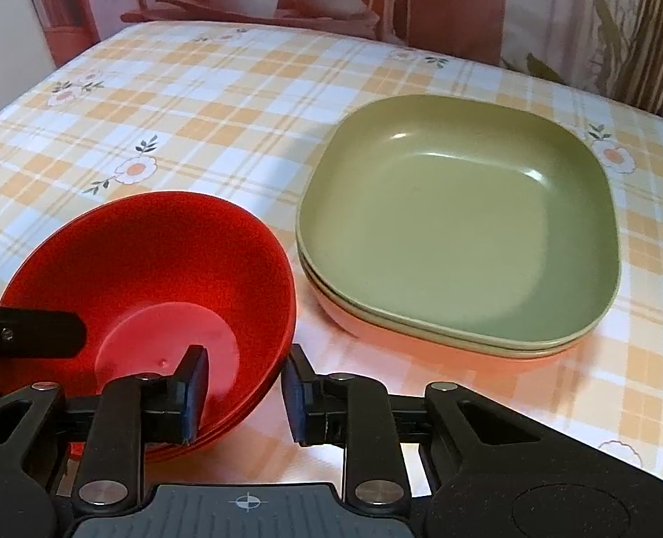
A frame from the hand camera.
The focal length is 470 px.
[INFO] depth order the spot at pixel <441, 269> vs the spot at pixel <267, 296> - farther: The spot at pixel <441, 269>
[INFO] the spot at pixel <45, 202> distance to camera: 28 centimeters
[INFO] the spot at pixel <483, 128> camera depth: 26 centimeters
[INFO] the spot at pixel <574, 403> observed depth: 19 centimeters
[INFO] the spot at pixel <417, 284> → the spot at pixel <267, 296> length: 9 centimeters
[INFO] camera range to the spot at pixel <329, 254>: 23 centimeters
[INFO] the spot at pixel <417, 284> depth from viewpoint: 23 centimeters
